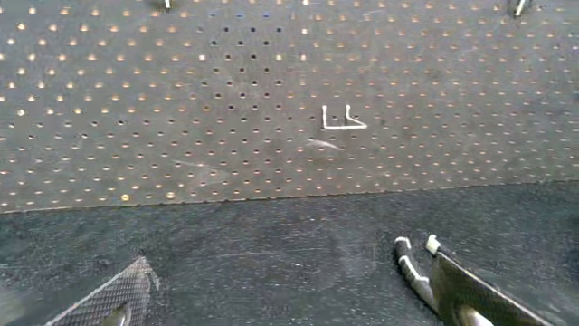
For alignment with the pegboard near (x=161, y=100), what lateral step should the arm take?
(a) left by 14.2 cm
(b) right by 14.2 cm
a
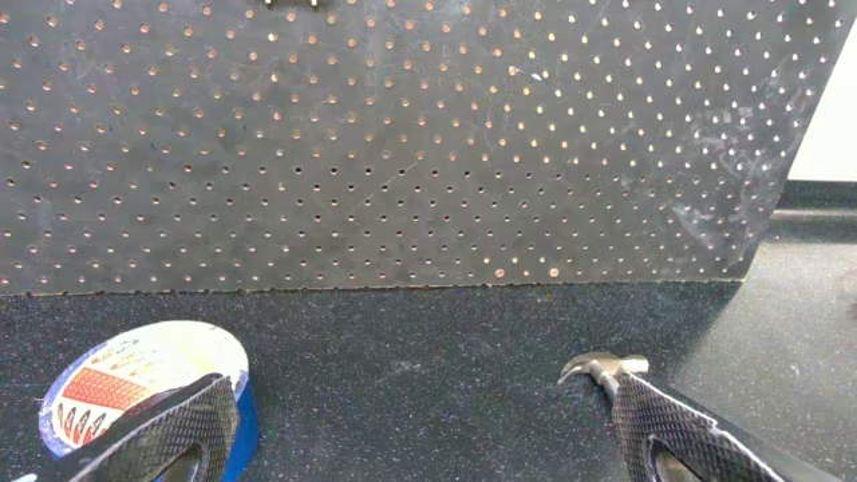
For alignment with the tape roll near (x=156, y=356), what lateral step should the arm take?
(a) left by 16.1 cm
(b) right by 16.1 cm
a
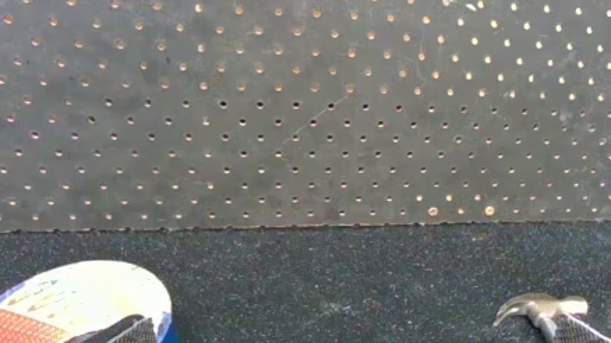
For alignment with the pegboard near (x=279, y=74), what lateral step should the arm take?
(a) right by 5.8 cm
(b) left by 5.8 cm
b
